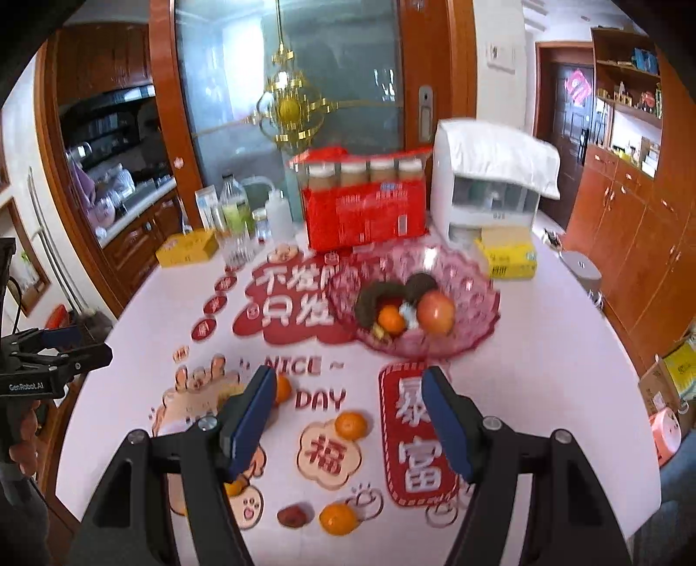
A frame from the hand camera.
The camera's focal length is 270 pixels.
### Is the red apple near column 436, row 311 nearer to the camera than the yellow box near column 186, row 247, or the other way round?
The red apple, by the look of it.

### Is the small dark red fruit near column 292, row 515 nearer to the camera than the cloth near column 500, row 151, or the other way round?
The small dark red fruit, by the look of it.

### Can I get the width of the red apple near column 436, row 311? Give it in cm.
About 6.4 centimetres, judging by the image.

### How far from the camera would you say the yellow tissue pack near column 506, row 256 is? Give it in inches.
Close to 18.4 inches.

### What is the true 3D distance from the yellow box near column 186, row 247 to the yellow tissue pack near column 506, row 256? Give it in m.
Roughly 0.758 metres in a straight line.

